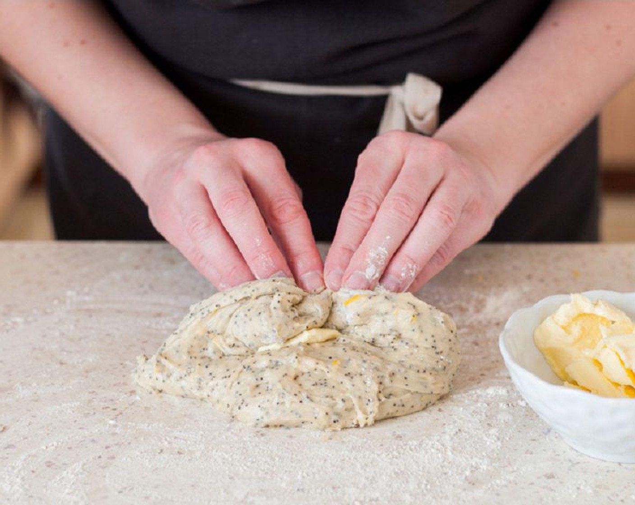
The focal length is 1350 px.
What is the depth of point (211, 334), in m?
0.875
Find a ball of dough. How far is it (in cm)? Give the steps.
Pixel: (306, 355)
Edge pixels: (139, 357), (457, 355)
Size in the image = √((457 - 139)² + (357 - 355)²) = 318 px
Actual size ≈ 20.0 cm
Depth = focal length · actual size / size in the image = 1350 · 20.0 / 318 = 84.9 cm
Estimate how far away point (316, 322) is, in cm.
86.3
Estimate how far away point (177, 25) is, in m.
1.043
